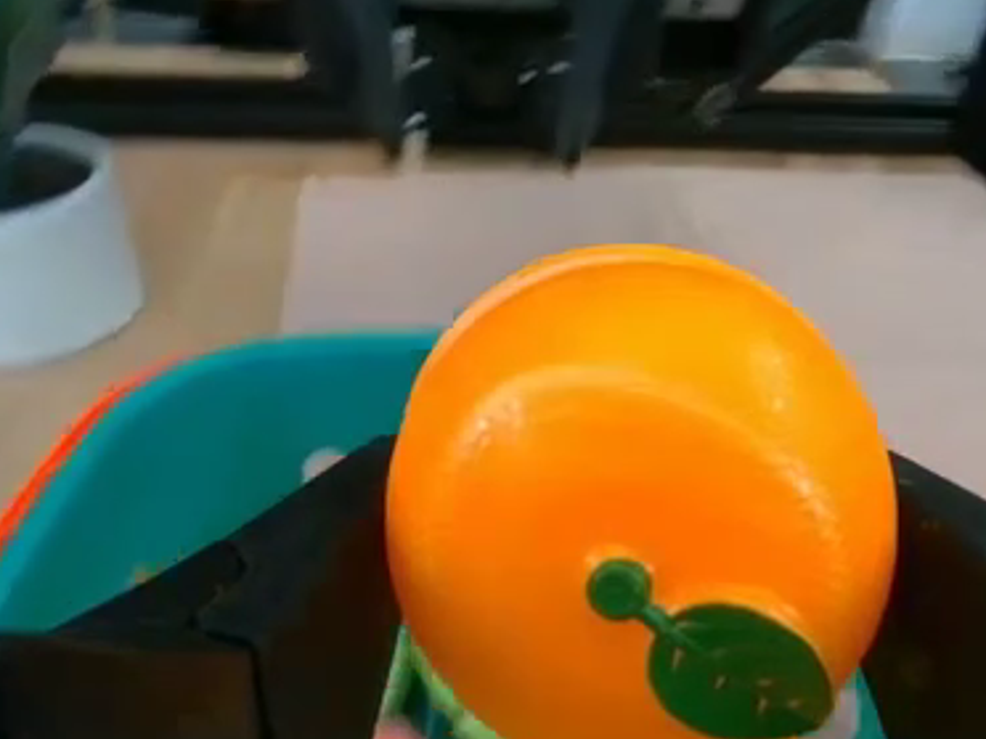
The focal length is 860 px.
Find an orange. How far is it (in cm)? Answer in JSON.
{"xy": [637, 512], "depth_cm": 7.6}
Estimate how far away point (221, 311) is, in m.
0.43
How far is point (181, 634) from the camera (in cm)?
5.8
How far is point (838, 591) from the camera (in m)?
0.08
